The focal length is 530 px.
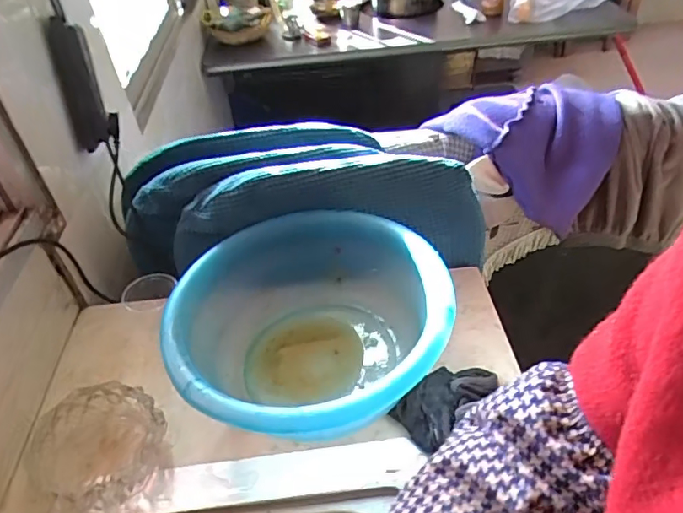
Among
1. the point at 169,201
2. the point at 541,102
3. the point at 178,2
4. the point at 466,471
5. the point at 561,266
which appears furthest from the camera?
the point at 178,2

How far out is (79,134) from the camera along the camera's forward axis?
790 millimetres

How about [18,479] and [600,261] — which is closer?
[18,479]

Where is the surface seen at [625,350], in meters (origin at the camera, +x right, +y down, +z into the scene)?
(0.144, 0.048, 0.268)

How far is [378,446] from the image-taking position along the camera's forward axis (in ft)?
1.87

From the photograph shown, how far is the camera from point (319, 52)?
181.5 cm

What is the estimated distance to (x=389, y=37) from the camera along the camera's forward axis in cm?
187.9

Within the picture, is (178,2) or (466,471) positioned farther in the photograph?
(178,2)

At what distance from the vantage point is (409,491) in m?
0.34

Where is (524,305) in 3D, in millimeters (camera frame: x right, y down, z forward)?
(387, 104, 1114)

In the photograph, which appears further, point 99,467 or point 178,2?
point 178,2

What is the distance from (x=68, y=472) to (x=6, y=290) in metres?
0.22

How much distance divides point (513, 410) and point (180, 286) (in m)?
0.41

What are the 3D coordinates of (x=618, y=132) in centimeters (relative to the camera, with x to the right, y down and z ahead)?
(43.8, -19.5, 83.4)

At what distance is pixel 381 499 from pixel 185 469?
21.1 centimetres

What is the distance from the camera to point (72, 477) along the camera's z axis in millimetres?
562

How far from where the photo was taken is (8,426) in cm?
56.2

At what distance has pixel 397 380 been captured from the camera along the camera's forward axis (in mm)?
483

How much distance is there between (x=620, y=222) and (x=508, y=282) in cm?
23.3

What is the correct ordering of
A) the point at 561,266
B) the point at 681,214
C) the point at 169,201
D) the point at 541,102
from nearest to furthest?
the point at 169,201, the point at 541,102, the point at 681,214, the point at 561,266

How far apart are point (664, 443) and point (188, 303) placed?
494mm

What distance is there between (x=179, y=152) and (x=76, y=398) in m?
0.37

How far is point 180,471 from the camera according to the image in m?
0.57
